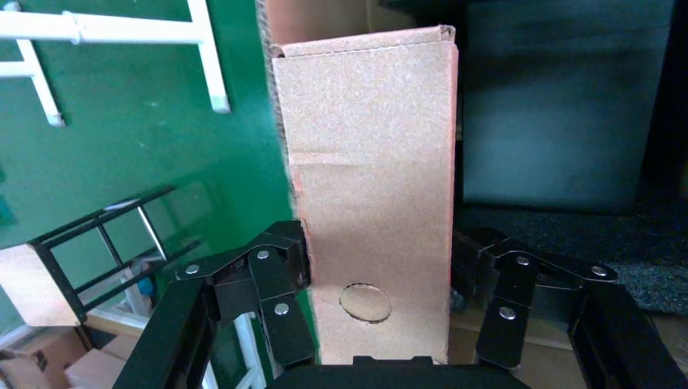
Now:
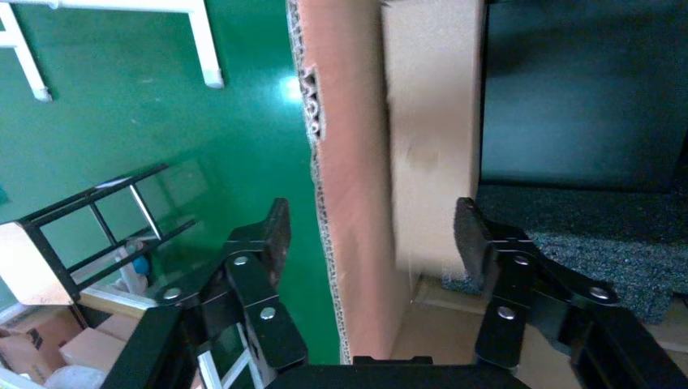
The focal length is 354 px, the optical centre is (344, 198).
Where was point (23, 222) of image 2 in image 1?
[34, 243]
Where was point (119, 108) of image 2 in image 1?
[128, 132]
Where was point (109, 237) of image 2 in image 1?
[115, 258]
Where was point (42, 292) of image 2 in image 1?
[49, 313]
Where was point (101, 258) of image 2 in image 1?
[106, 279]
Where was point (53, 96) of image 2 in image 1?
[66, 122]
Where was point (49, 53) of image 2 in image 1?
[63, 82]
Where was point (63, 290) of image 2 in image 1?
[70, 311]
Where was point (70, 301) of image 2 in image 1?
[76, 322]
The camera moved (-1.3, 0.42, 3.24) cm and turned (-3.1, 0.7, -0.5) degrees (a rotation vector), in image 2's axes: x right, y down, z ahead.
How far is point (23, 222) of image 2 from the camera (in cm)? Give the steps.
In image 1: (34, 243)
Lens distortion: small
Without the rotation = (34, 243) rotated by (3.1, -0.7, 0.5) degrees = (28, 221)
Parallax in x = 28 - 23 = 5 px, too small to triangulate
Estimated depth: about 110.3 cm
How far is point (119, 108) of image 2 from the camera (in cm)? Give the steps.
In image 1: (128, 132)
Lens distortion: small
Without the rotation = (128, 132) rotated by (3.1, -0.7, 0.5) degrees = (120, 109)
Parallax in x = 120 - 119 = 1 px, too small to triangulate
Estimated depth: about 167.3 cm
